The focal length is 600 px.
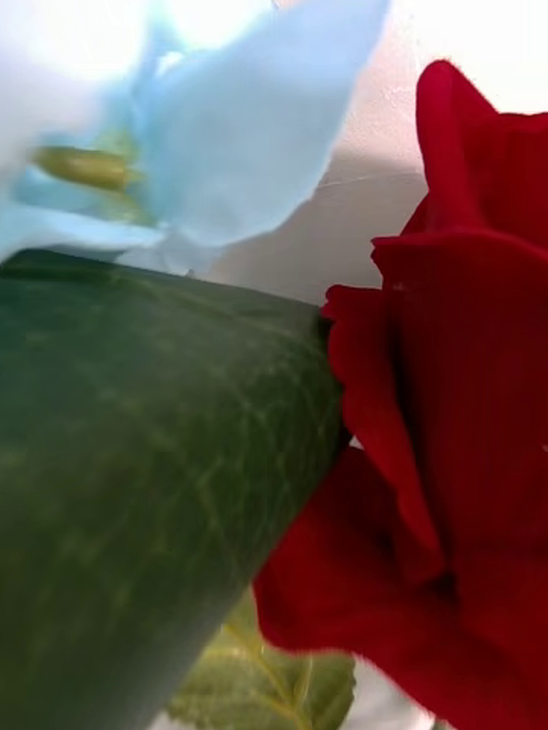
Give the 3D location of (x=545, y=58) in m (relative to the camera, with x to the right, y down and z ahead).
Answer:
(0.045, -0.050, 0.096)

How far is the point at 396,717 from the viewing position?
13.5 cm

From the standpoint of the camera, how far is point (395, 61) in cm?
9.5

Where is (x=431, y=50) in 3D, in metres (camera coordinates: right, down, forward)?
(0.025, -0.051, 0.095)

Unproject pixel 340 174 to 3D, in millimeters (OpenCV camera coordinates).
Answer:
(11, -32, 100)

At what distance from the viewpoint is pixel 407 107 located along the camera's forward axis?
0.097 m

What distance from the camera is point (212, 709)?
0.388 feet

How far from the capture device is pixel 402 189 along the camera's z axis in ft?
0.332

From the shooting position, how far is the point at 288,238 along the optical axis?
0.103m

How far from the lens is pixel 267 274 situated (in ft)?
0.342

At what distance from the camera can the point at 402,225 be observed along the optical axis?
103 mm

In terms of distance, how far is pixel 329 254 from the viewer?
0.340 ft
